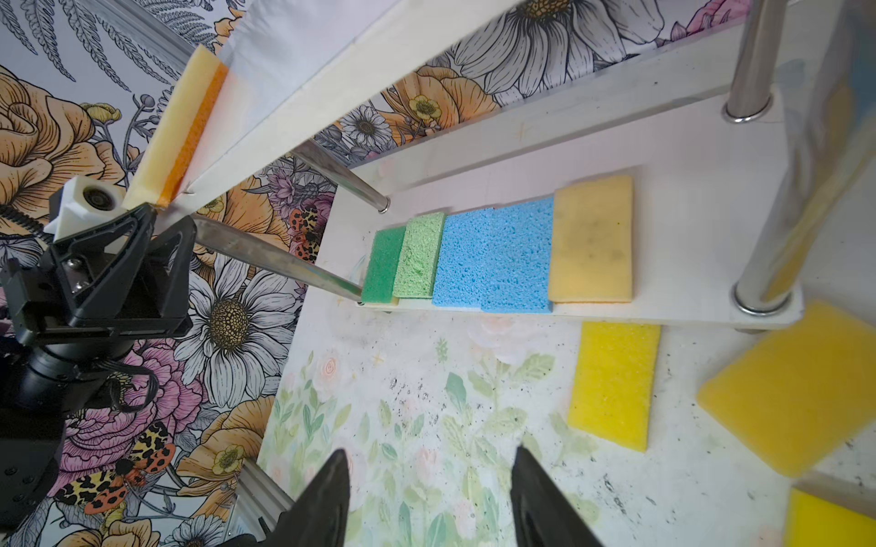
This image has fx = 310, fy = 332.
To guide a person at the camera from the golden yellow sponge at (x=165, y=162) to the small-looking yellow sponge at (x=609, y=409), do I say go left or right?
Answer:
right
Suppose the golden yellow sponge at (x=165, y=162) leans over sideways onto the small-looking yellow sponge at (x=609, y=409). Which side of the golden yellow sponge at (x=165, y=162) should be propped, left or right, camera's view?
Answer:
right
